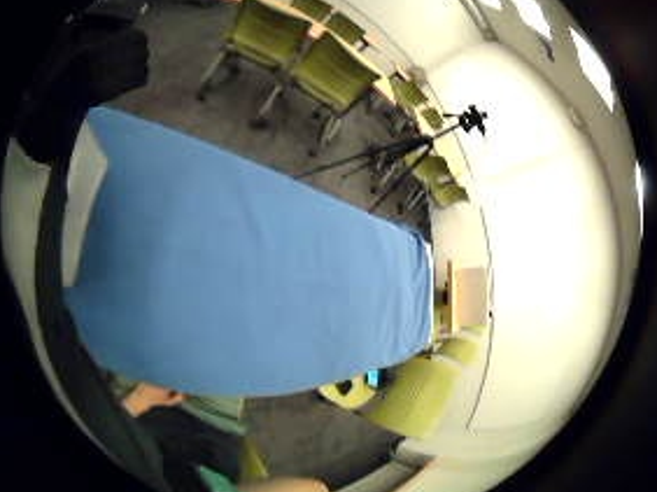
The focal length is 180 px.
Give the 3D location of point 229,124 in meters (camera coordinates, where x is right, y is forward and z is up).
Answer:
(-0.706, 0.978, 0.876)

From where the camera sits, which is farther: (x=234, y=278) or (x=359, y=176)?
(x=359, y=176)

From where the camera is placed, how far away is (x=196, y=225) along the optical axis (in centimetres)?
24.1

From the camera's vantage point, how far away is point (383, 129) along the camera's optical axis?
249.1 cm

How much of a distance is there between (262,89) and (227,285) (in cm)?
183.6

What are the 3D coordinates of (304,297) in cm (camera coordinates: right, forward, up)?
(-4.9, 35.2, -10.6)

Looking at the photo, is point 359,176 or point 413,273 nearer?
point 413,273

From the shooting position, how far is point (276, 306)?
311 mm

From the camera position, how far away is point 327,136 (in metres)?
1.460

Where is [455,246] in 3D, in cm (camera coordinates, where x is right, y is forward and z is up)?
(183.2, 221.6, -1.5)

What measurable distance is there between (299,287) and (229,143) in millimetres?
1175

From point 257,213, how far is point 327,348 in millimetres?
326

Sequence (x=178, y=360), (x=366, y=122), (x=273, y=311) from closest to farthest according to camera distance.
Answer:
(x=178, y=360), (x=273, y=311), (x=366, y=122)

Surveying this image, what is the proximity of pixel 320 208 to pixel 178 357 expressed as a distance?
1.353ft

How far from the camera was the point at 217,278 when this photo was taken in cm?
25.3

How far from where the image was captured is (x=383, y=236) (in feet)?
1.857

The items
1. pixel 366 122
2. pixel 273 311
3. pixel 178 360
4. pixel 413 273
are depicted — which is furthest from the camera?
pixel 366 122

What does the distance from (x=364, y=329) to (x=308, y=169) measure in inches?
50.57

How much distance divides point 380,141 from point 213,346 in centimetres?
285.8

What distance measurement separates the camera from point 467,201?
182.7 cm

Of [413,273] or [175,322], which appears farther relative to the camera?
[413,273]

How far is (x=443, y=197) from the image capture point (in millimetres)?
1945

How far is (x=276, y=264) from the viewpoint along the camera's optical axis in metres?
0.325
